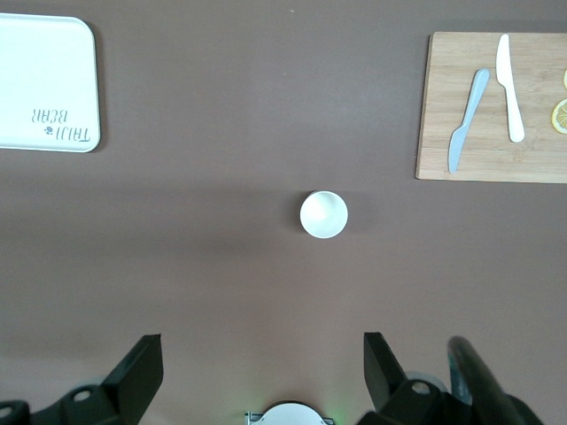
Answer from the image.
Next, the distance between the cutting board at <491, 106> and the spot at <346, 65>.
The vector from the cutting board at <491, 106> to the spot at <346, 65> has a length of 25.5 centimetres.
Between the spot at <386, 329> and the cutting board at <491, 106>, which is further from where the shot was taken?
Comparing how far the cutting board at <491, 106> and the spot at <386, 329> are from the camera, the farther is the spot at <386, 329>.
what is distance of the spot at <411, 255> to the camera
The estimated depth of the spot at <411, 255> from the camera is 64.4 centimetres.
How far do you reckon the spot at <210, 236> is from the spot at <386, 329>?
The spot at <210, 236> and the spot at <386, 329> sit about 39.2 centimetres from each other.
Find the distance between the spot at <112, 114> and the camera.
The spot at <112, 114> has a depth from the camera of 59.9 centimetres.
